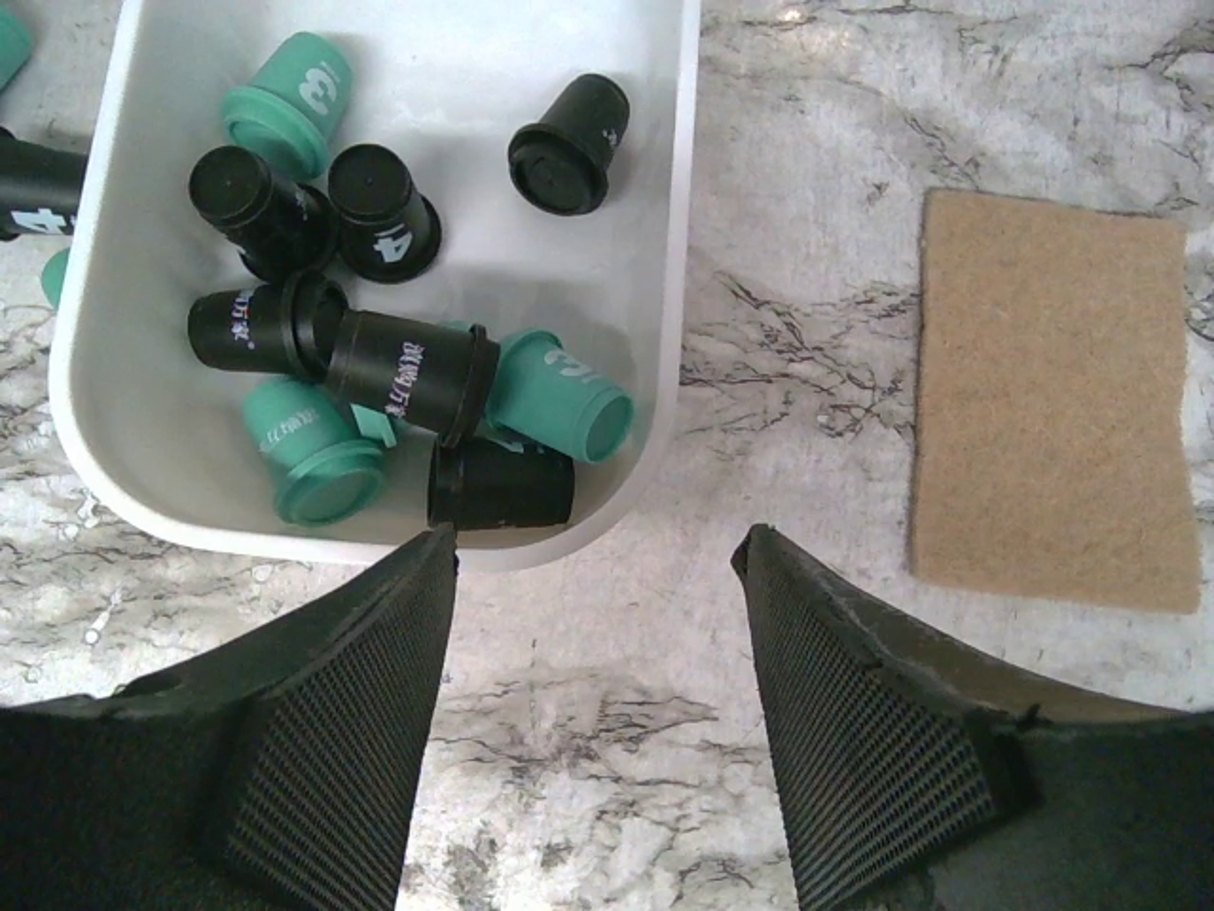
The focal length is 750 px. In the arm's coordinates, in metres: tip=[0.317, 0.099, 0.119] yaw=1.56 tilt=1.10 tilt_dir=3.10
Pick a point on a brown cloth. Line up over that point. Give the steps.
Brown cloth: pixel (1051, 479)
Going straight down, the gripper lands at: (580, 583)
Offset right in the picture ≈ 0.168 m
Offset up in the picture ≈ 0.035 m
Picture right, in the arm's axes = (cos(yaw), sin(yaw)) = (cos(1.56), sin(1.56)) = (0.011, 1.000)
Picture up, in the arm's axes = (-sin(yaw), cos(yaw)) = (-1.000, 0.011)
Move = offset right × picture right + offset up × picture up = 0.168 × (0.011, 1.000) + 0.035 × (-1.000, 0.011) = (-0.033, 0.168) m
New position = tip + move = (0.317, 0.099) + (-0.033, 0.168) = (0.284, 0.267) m
Distance to move = √((-0.033)² + 0.168²) = 0.171 m
Lined up already (within 0.02 m)? 0.171 ≥ 0.02, so no
